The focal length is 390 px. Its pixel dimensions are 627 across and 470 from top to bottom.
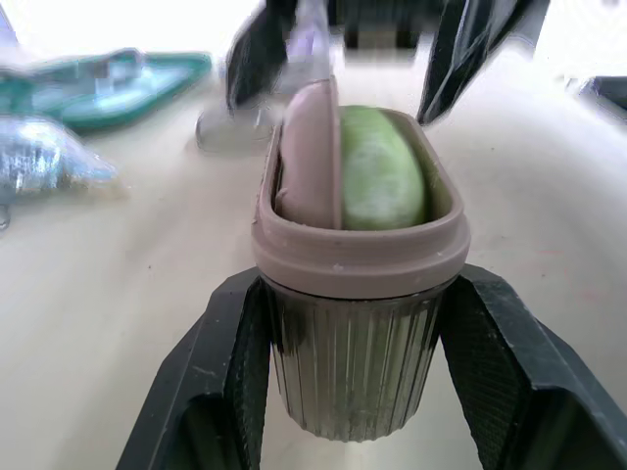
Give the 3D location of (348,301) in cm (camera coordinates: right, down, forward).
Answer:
(0.5, 1.1, 6.8)

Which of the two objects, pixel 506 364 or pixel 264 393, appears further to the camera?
pixel 264 393

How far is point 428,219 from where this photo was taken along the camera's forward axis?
81mm

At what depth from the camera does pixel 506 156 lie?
0.966ft

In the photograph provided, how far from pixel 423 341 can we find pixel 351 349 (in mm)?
17

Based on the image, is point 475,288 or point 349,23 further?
point 349,23

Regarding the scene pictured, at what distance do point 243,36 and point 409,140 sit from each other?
0.348 ft

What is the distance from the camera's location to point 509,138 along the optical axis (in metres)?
0.32

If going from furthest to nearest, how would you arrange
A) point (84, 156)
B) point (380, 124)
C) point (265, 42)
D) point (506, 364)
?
point (84, 156), point (265, 42), point (380, 124), point (506, 364)

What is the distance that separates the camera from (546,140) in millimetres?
314

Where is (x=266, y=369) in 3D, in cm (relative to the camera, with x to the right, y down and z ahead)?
(-1.2, 3.0, 8.8)

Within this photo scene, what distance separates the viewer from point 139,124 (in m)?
0.37

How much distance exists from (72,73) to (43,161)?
0.28m

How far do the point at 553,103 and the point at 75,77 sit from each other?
1.702 ft

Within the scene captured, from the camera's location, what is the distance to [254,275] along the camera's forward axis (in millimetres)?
83

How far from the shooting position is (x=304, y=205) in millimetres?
73

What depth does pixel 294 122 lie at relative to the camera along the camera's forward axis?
0.263ft
